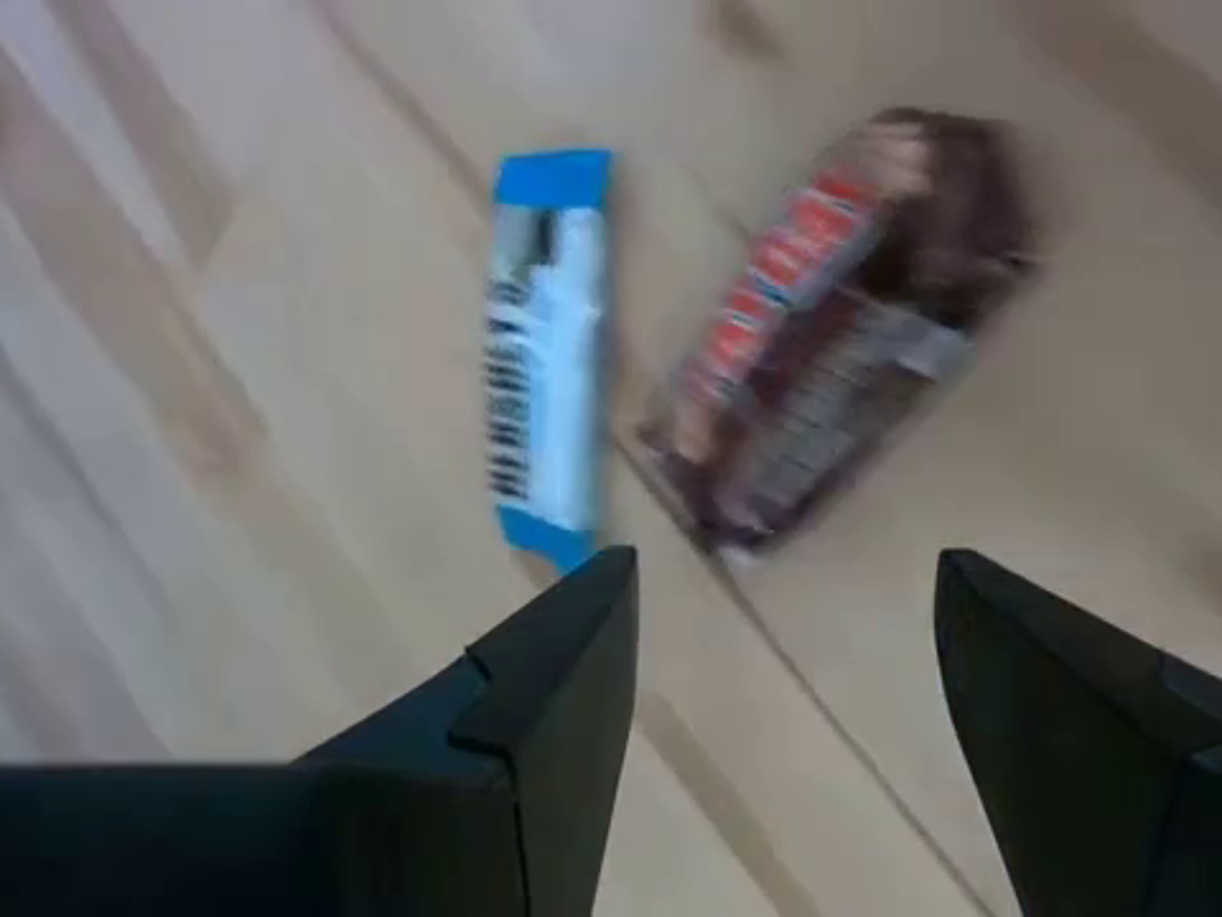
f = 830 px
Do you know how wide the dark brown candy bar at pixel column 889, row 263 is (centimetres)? 4.1
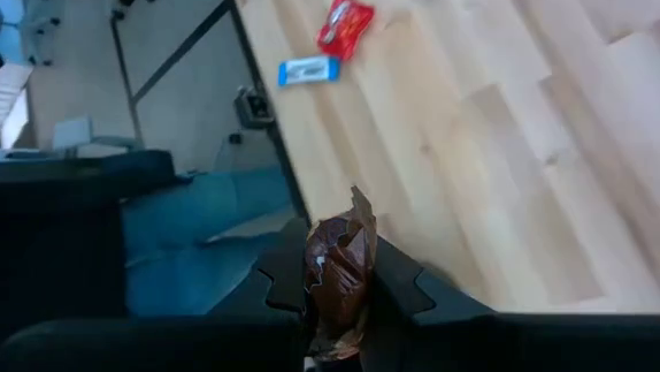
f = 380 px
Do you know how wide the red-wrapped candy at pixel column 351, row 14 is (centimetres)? 4.6
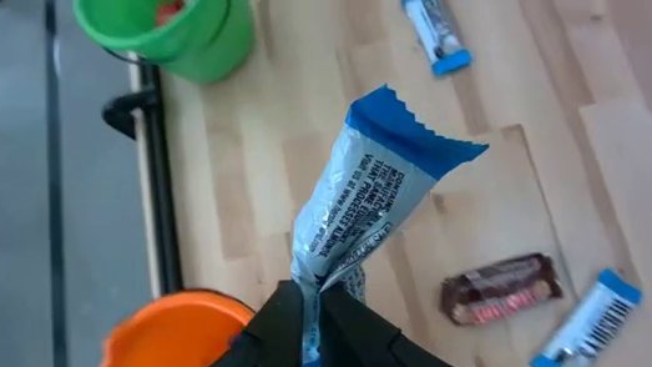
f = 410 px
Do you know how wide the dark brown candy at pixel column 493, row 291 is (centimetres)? 4.2
